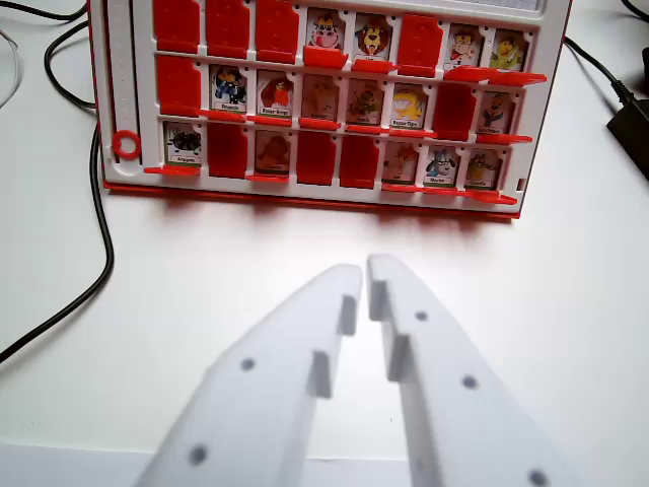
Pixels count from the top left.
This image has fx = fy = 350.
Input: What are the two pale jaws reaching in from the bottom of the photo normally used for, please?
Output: They are normally used for gripping and holding objects.
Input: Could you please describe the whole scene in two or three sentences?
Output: A red and white game board with rows of flaps, some open to show cartoon character cards and others closed, lies at the top of a white surface. Black cables run along the left and right sides, with a black box-like object at the right edge. The two pale jaws of a gripper reach up from the bottom of the view.
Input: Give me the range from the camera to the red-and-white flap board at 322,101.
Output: 25 cm
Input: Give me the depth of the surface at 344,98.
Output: 24 cm
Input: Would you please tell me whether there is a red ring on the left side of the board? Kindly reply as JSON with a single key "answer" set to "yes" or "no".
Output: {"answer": "yes"}
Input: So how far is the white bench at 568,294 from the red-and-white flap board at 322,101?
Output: 22 cm
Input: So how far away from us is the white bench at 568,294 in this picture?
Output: 25 cm
